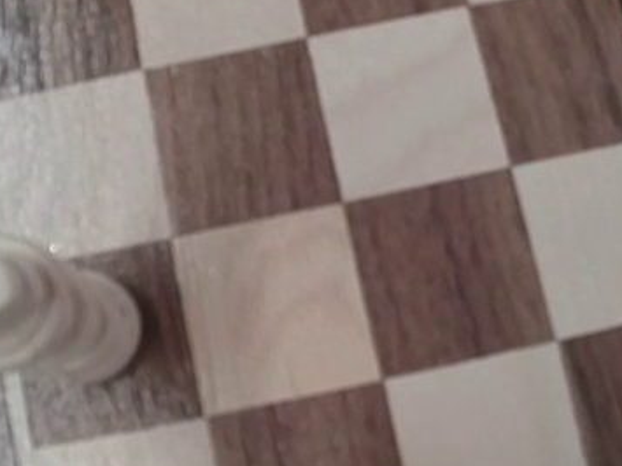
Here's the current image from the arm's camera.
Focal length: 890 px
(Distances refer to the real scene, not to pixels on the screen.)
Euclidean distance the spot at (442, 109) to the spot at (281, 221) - 3.4 cm.
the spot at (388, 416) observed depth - 14.5 cm.
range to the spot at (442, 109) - 15.4 cm.
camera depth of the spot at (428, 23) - 15.6 cm.
